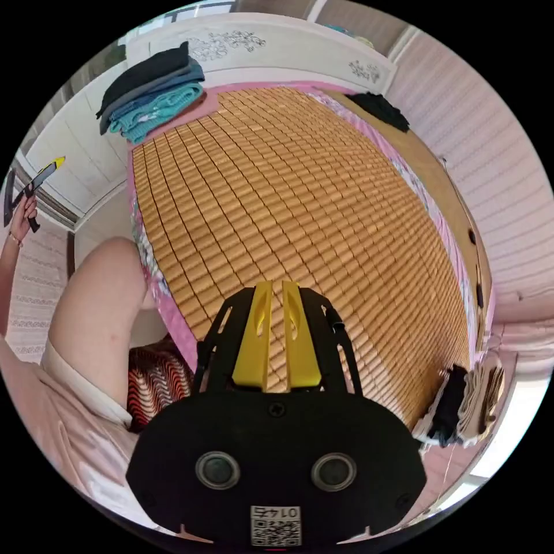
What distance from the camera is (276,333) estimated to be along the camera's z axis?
284 millimetres

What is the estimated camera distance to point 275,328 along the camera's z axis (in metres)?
0.286

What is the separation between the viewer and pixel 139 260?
0.878 feet
